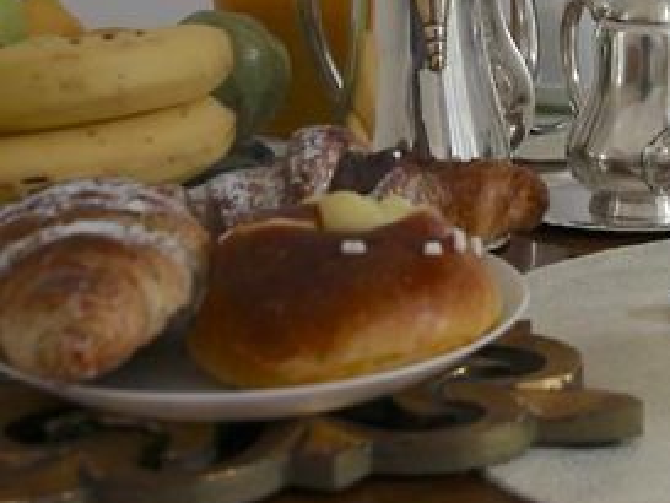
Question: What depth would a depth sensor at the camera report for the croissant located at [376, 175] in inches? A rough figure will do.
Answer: 41 inches

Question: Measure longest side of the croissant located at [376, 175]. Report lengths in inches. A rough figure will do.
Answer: 6 inches

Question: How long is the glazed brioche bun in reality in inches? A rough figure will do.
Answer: 5 inches

